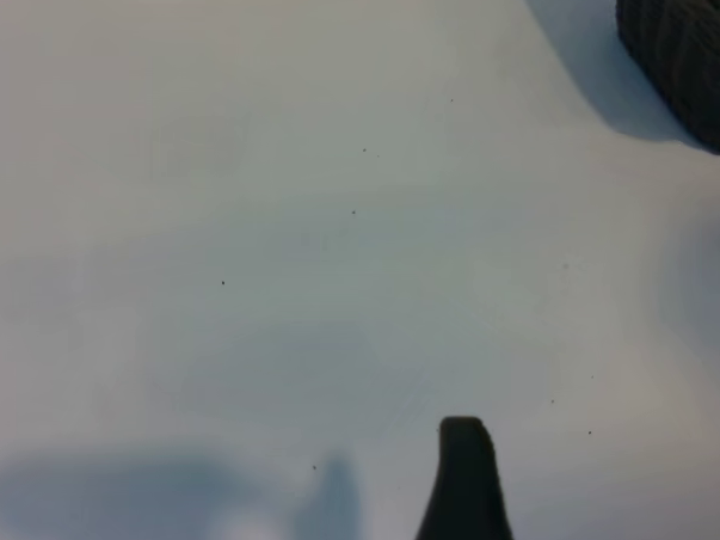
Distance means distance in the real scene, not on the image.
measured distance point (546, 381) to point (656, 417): 2.0 inches
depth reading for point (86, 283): 12.4 inches
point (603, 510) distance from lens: 10.4 inches
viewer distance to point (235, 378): 11.5 inches
